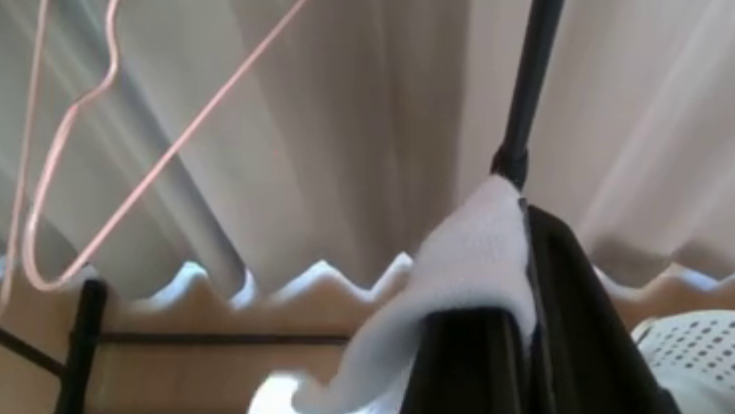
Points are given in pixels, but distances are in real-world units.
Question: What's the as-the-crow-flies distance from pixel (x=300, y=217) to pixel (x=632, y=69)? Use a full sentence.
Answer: The Euclidean distance from pixel (x=300, y=217) to pixel (x=632, y=69) measures 66 cm.

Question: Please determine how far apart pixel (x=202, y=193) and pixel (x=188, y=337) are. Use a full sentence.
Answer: The estimated distance from pixel (x=188, y=337) to pixel (x=202, y=193) is 48 cm.

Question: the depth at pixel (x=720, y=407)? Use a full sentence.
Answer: The range from the camera to pixel (x=720, y=407) is 119 cm.

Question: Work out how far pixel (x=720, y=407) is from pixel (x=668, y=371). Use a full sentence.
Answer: Measured in 3D, the distance from pixel (x=720, y=407) to pixel (x=668, y=371) is 13 cm.

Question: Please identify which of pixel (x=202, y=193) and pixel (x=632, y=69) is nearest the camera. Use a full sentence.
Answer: For pixel (x=202, y=193) versus pixel (x=632, y=69), closer to the camera is pixel (x=632, y=69).

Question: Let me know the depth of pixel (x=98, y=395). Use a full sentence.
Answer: The distance between the camera and pixel (x=98, y=395) comes out to 136 cm.

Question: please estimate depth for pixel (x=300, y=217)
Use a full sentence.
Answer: The depth of pixel (x=300, y=217) is 122 cm.

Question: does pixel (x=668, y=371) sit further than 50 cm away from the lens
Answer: Yep.

